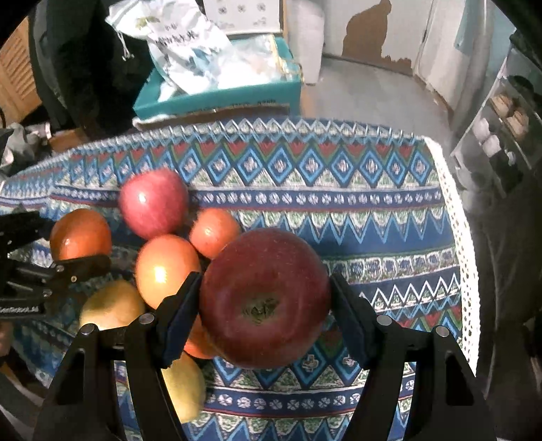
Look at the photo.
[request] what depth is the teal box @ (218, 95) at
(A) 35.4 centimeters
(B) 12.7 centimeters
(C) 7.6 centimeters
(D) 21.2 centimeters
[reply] (A) 35.4 centimeters
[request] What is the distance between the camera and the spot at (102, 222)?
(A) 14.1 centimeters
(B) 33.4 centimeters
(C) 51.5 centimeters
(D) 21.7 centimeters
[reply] (A) 14.1 centimeters
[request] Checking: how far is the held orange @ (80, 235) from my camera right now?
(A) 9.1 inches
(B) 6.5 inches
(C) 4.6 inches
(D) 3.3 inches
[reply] (C) 4.6 inches
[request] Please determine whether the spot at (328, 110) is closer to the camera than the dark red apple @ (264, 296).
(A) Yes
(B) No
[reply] (B) No
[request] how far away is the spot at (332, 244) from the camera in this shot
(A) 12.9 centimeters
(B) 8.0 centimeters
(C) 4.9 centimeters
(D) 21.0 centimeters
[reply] (D) 21.0 centimeters
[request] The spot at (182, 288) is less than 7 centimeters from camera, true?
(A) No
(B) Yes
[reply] (A) No
